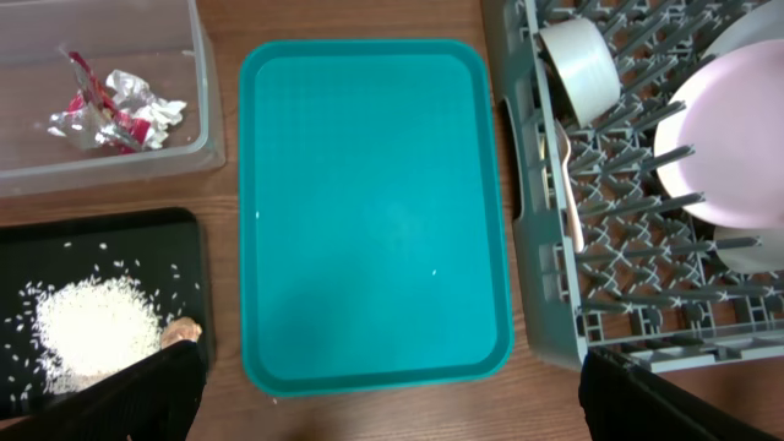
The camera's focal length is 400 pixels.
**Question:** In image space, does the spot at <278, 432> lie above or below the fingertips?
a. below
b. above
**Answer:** a

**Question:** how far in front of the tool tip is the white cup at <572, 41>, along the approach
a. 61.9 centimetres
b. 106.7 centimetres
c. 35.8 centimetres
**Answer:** c

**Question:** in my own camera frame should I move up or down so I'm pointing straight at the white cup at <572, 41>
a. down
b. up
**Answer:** b

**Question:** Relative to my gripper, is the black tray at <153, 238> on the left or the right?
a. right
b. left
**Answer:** b

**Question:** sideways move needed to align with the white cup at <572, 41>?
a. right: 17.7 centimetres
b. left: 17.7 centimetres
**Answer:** a

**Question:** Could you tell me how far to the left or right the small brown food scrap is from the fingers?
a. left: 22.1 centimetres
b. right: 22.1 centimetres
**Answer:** a

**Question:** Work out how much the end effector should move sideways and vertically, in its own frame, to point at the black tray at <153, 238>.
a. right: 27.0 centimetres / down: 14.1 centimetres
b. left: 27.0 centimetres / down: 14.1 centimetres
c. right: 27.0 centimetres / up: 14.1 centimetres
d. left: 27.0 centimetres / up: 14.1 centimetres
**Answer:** b

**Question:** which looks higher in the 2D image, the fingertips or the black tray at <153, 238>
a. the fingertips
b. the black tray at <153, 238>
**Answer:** b

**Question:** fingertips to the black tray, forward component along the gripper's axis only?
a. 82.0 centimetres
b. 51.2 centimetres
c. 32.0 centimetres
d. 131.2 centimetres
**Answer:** c

